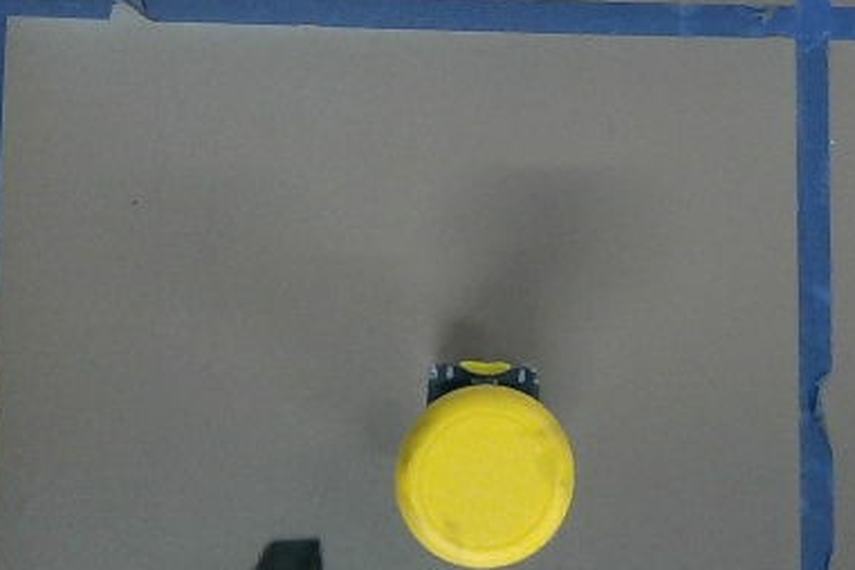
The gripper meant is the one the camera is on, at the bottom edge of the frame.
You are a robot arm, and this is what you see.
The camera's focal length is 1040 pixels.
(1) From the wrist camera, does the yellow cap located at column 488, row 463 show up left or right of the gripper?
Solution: left
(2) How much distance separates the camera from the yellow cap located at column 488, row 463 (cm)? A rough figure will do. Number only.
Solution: 23
